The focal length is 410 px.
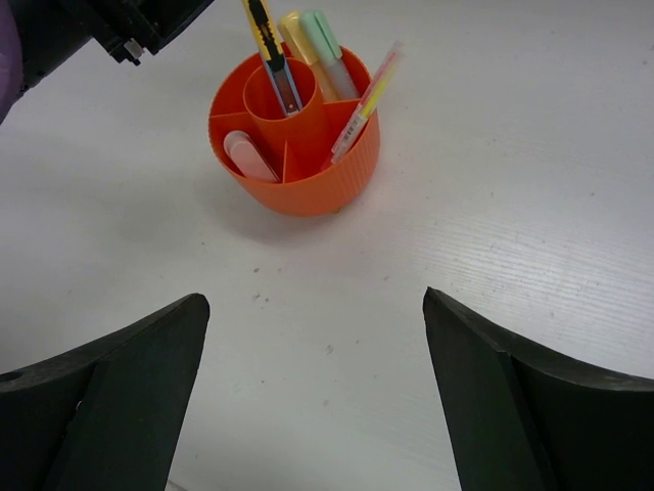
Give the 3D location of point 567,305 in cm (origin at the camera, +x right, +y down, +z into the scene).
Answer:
(20.3, 4.8, 34.1)

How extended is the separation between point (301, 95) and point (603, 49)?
316 mm

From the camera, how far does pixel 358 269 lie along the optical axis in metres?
0.387

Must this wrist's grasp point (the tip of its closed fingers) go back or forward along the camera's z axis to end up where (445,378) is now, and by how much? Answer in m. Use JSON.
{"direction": "back", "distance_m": 0.027}

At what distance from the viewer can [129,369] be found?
91 mm

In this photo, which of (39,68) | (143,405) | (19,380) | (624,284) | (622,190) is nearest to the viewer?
(19,380)

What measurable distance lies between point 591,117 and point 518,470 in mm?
416

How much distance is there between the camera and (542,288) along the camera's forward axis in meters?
0.349

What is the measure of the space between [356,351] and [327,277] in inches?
2.92

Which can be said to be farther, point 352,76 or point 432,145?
point 432,145

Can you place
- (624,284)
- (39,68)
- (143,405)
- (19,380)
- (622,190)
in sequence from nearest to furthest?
(19,380), (143,405), (39,68), (624,284), (622,190)

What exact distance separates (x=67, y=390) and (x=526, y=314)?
1.151 feet

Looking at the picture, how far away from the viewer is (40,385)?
0.068 m

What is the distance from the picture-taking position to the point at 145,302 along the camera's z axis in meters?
0.421

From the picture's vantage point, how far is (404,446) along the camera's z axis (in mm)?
332

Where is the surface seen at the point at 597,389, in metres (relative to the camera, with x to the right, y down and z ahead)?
(0.039, 0.021, 0.059)

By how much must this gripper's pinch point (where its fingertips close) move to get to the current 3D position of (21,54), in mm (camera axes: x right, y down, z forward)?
(-155, -121, 60)

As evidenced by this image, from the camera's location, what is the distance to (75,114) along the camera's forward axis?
0.527m

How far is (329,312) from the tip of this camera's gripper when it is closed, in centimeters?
23.4

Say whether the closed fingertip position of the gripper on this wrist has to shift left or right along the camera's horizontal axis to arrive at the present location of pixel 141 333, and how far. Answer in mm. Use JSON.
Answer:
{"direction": "left", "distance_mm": 42}

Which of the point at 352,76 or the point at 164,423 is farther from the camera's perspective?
the point at 352,76

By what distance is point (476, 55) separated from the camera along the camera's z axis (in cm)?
43.3

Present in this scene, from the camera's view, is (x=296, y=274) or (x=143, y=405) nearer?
(x=143, y=405)

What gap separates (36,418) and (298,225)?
354 mm

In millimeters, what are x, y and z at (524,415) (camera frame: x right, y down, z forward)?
(35, 30, 72)

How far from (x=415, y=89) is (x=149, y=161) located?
317 millimetres

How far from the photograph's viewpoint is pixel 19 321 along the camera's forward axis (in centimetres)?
44.4
